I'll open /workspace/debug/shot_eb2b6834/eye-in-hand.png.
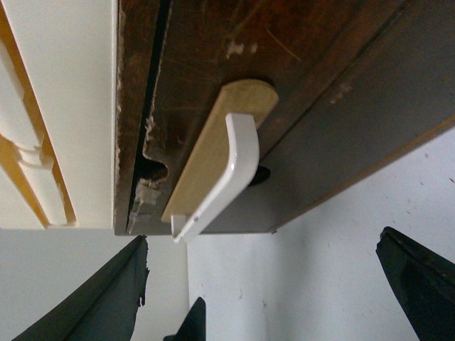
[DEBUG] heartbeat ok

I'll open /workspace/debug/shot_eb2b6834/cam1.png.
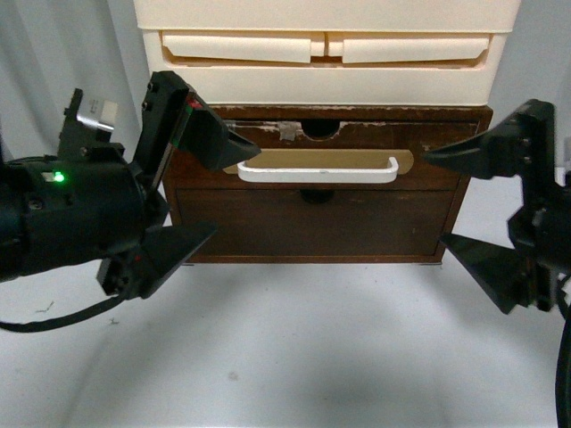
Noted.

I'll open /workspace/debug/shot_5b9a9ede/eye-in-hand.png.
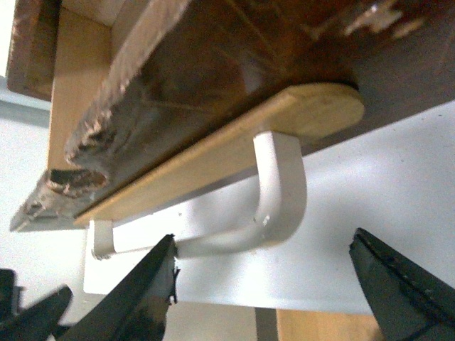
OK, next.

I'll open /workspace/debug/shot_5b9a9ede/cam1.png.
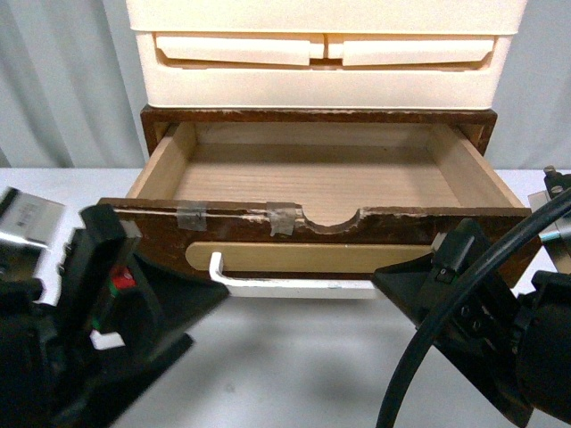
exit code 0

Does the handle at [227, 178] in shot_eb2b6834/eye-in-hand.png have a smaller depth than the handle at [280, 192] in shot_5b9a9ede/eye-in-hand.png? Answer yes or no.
No.
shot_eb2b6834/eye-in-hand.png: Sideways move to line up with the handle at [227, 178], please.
Left 8 millimeters.
